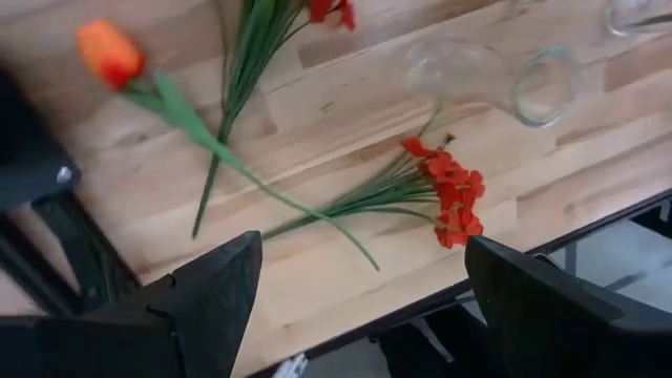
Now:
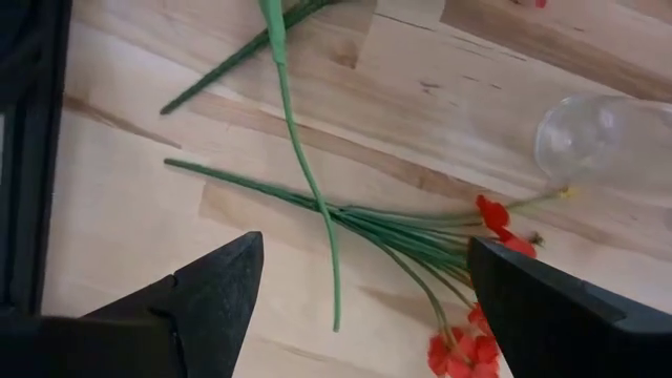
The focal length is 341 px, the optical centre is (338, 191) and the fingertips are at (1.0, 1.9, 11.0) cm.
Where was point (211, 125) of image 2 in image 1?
[226, 221]
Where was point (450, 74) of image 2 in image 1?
[334, 90]
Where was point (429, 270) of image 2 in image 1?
[401, 201]
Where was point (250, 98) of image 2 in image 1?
[234, 191]
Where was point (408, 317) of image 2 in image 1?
[413, 229]
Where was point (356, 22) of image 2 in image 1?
[258, 107]
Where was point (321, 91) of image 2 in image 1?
[271, 157]
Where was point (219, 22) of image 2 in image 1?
[185, 168]
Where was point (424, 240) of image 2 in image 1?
[388, 189]
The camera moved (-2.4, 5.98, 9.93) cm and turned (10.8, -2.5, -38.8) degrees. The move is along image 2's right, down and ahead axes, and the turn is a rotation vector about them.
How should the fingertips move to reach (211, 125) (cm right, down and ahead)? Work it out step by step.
Match in image 1: (226, 221)
Lens distortion: small
Without the rotation = (226, 221) rotated by (-10.8, 2.5, 38.8) degrees = (225, 209)
Disparity in y = 209 - 125 = 84 px
Pixels from centre = 209 - 191 = 18 px
Depth = (focal length * move down - pixels from centre * move ahead) / disparity = (341 * 5.98 - 18 * 9.93) / 84 = (2039.18 - 178.74) / 84 = 1860.44 / 84 = 22.1 cm
Right of the camera = (x - centre x) * depth / focal length = (211 - 338) * 22.1 / 341 = -8.2 cm
Down from the camera = (y - centre y) * depth / focal length = (125 - 191) * 22.1 / 341 = -4.3 cm
From the fingertips = (right, down, depth) - fingertips = (-8.2, -4.3, 22.1) - (1.0, 1.9, 11.0) = (-9.2, -6.2, 11.1) cm
Between the fingers? no
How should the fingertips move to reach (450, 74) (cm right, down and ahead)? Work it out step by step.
Match in image 1: (334, 90)
Lens distortion: small
Without the rotation = (334, 90) rotated by (-10.8, 2.5, 38.8) degrees = (389, 176)
Disparity in y = 176 - 74 = 102 px
Pixels from centre = 176 - 191 = -15 px
Depth = (focal length * move down - pixels from centre * move ahead) / disparity = (341 * 5.98 - (-15) * 9.93) / 102 = (2039.18 - (-148.95)) / 102 = 2188.13 / 102 = 21.5 cm
Right of the camera ~ 7.2 cm
Down from the camera ~ -7.5 cm
From the fingertips = (right, down, depth) - fingertips = (7.2, -7.5, 21.5) - (1.0, 1.9, 11.0) = (6.2, -9.4, 10.5) cm
Between the fingers? no
